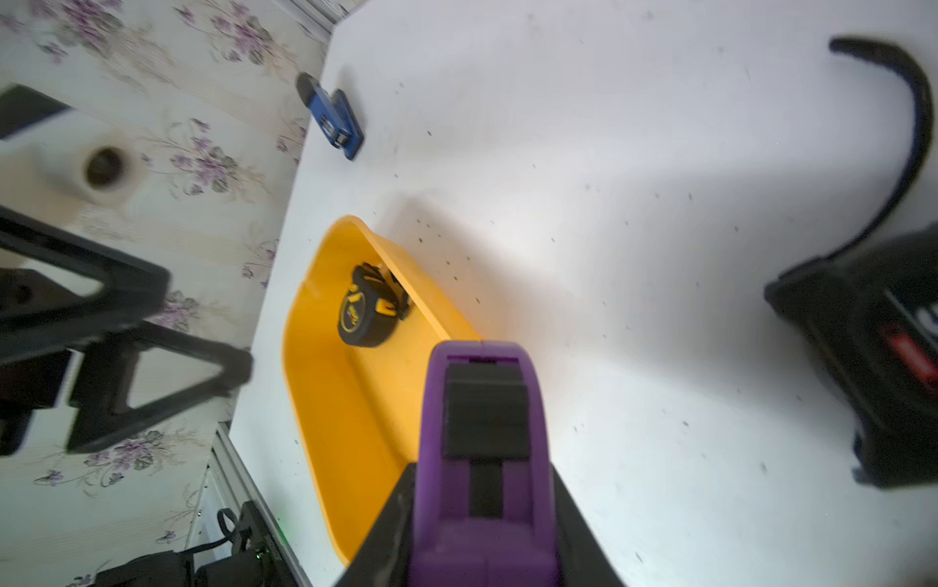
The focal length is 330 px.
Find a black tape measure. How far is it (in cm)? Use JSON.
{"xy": [373, 310], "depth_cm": 30.0}
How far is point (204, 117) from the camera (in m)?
0.529
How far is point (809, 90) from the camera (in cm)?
15.9
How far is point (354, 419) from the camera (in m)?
0.306
